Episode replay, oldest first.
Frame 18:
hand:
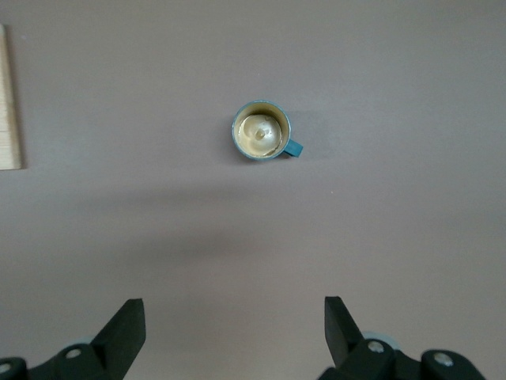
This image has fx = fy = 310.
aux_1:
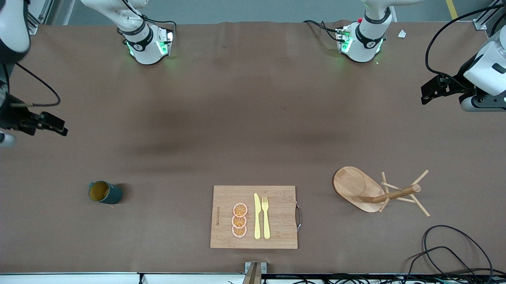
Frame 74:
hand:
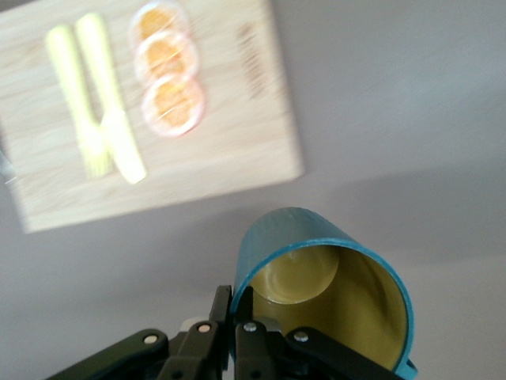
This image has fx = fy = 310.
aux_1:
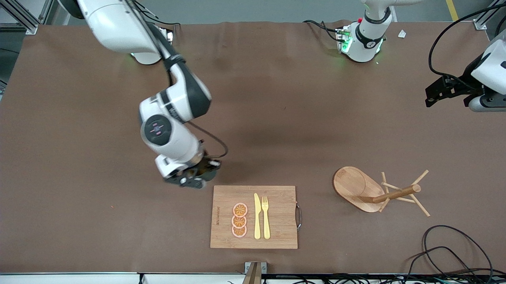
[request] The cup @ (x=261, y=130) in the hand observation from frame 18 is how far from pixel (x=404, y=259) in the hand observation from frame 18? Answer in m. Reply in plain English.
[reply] Around 0.336m, point to point.
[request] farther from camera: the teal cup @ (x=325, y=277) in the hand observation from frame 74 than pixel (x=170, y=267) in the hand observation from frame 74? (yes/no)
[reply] No
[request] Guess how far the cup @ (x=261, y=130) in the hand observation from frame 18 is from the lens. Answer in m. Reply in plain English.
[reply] The cup @ (x=261, y=130) in the hand observation from frame 18 sits about 0.518m away.
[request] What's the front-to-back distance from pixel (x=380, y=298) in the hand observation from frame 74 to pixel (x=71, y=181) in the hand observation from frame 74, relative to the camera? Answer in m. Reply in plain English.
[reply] 0.191m more distance.
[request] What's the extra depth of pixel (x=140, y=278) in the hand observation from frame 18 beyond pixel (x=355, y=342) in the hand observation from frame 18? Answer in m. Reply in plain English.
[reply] Estimated 0.440m.
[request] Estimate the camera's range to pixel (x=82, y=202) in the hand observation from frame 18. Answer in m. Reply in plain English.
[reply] 0.541m or so.
